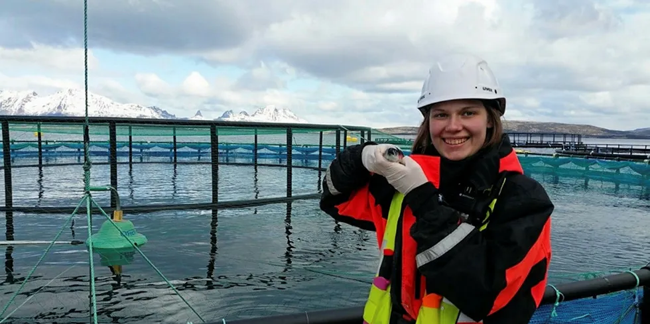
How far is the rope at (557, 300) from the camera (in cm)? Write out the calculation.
Edges: (553, 284), (554, 317)
Real span ≈ 18.1 cm
Apparent span = √((554 - 553)² + (317 - 284)²) = 33 px
Focal length ≈ 450 px
Distance from the camera = focal length × real span / apparent span = 450 × 18.1 / 33 = 246.8 cm
